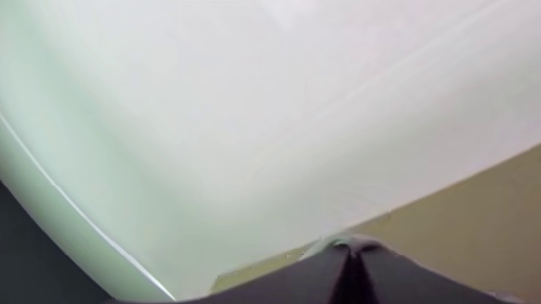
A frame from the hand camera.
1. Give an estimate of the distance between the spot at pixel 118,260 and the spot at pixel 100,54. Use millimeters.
Approximately 857 millimeters
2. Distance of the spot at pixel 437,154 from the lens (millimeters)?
Approximately 568 millimeters
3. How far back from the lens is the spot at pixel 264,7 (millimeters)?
Approximately 555 millimeters
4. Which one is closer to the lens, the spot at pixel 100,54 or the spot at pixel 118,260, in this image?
The spot at pixel 100,54
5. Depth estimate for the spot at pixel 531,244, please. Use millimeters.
Approximately 350 millimeters
